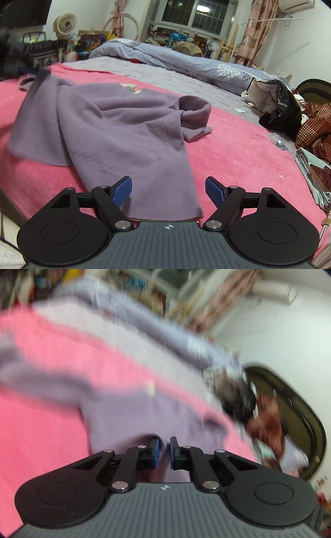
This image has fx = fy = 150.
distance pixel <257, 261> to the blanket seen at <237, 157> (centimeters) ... 31.1
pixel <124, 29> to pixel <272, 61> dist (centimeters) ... 248.6
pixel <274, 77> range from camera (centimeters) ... 105.5
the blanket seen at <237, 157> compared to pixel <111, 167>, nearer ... pixel <111, 167>
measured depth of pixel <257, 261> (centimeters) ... 3.4
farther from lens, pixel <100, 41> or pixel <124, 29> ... pixel <124, 29>
